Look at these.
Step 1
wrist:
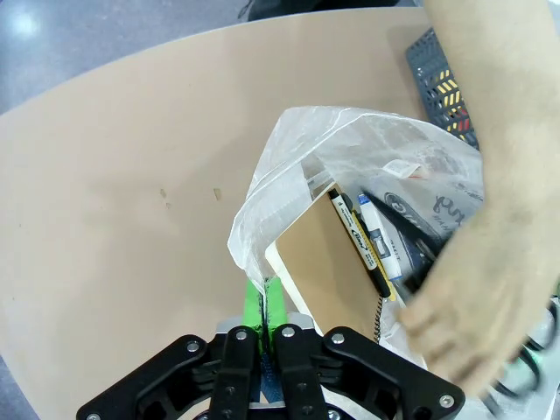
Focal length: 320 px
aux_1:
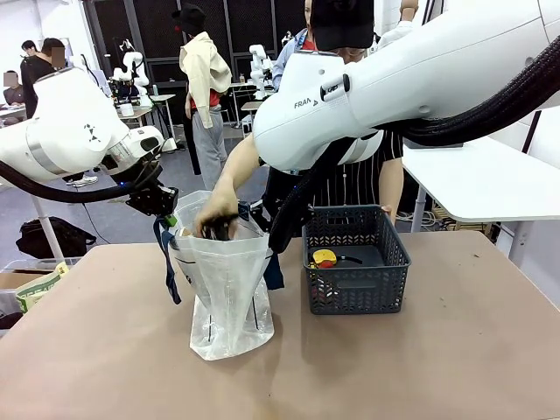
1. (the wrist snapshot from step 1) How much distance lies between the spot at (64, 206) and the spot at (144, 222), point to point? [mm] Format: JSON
{"estimate_mm": 101}
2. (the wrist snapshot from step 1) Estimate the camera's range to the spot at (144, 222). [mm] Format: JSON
{"estimate_mm": 322}
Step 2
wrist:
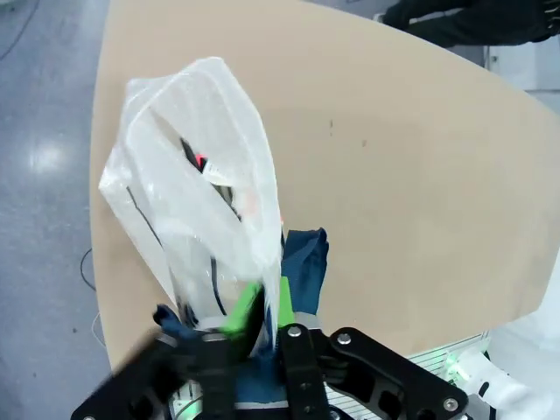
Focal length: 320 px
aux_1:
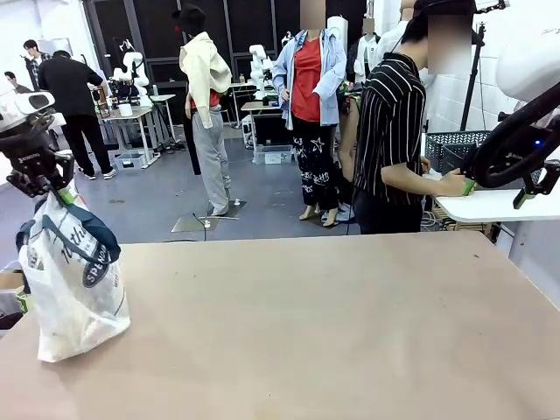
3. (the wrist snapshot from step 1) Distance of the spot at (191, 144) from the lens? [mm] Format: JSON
{"estimate_mm": 332}
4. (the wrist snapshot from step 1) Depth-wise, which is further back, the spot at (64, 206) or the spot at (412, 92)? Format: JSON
{"estimate": "spot at (412, 92)"}
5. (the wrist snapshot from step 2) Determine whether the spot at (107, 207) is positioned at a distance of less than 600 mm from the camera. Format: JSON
{"estimate": true}
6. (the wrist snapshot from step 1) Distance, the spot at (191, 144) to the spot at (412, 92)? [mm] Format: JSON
{"estimate_mm": 296}
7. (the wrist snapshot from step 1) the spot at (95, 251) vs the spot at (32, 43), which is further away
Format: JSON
{"estimate": "spot at (32, 43)"}
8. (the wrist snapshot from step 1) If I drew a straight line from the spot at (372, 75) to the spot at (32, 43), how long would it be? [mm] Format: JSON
{"estimate_mm": 1582}
